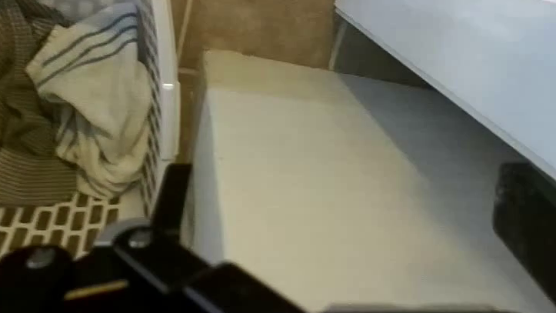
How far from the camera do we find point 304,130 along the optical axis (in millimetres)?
785

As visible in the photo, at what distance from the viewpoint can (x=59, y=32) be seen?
95.1cm

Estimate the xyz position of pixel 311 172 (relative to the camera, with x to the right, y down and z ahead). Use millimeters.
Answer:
(37, 18, 655)

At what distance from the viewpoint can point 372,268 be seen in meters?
0.505

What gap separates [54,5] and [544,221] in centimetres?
98.7

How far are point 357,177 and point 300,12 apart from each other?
521 mm

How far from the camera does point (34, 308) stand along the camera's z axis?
9.6 cm

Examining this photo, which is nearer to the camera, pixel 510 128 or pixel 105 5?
pixel 510 128

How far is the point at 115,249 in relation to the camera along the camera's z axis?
0.375ft

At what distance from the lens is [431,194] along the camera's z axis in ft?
2.226

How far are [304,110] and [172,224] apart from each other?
74.8 centimetres

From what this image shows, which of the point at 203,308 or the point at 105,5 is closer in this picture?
the point at 203,308

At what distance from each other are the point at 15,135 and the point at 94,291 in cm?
97.7

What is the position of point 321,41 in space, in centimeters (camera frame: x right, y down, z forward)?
(8.7, -23.1, 112.7)

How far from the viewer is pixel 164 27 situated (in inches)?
31.16

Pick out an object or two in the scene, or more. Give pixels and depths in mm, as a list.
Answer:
- striped white cloth (101,86): 948 mm
- white block (297,162): 675 mm
- brown cloth (8,63): 927 mm

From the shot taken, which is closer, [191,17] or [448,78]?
[448,78]

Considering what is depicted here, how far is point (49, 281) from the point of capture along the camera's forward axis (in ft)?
0.339
